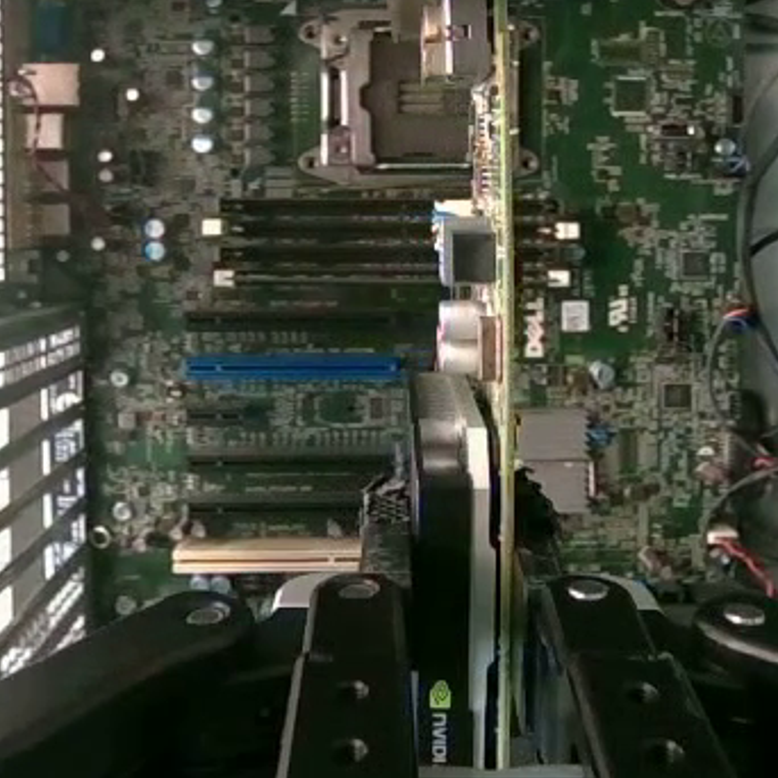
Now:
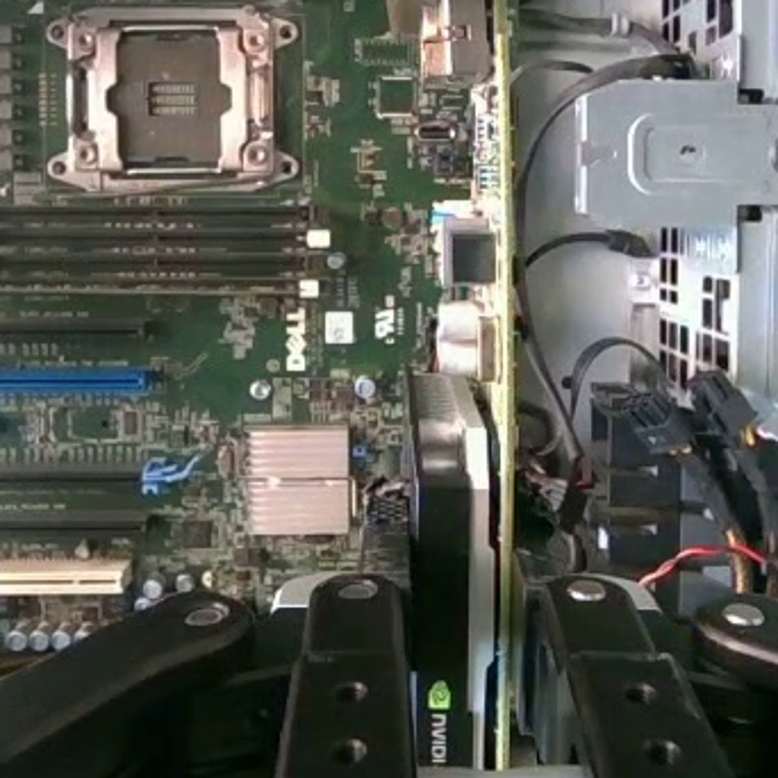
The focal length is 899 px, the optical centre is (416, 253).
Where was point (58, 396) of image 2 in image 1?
[306, 382]
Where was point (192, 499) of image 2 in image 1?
hidden
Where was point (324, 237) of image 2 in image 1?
[572, 229]
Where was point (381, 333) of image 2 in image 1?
[614, 321]
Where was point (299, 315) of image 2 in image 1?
[537, 304]
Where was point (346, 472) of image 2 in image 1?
[583, 453]
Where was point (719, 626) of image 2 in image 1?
on the gripper
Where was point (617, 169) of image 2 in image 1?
out of view
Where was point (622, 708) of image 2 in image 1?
on the gripper
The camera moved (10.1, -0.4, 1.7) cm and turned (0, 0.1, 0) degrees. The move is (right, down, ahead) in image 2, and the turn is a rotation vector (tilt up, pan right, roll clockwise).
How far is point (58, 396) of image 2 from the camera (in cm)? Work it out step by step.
Match in image 1: (306, 382)
Lens distortion: small
Corrected for the turn = (306, 382) rotated by (0, -0.1, 0) degrees = (304, 382)
Disparity in x = 304 - 58 = 246 px
Pixels from centre = 304 - 416 = -112 px
Depth = (focal length * move right - pixels from centre * move ahead) / disparity = (899 * 10.1 - (-112) * 1.7) / 246 = (9079.9 - (-190.4)) / 246 = 9270.3 / 246 = 37.7 cm
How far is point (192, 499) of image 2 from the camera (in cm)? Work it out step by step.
Match in image 1: hidden, so can't triangulate
Depth ≈ 37.6 cm
